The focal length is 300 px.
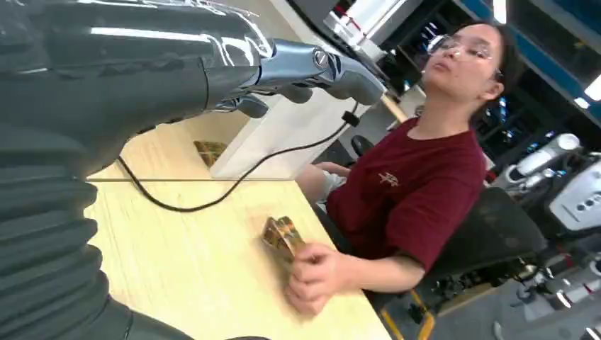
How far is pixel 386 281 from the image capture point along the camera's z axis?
0.45m

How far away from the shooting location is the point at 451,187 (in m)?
0.52

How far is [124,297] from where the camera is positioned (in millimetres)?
243

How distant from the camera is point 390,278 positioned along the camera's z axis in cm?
45.5

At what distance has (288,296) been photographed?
37.1cm

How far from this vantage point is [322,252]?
38.6cm
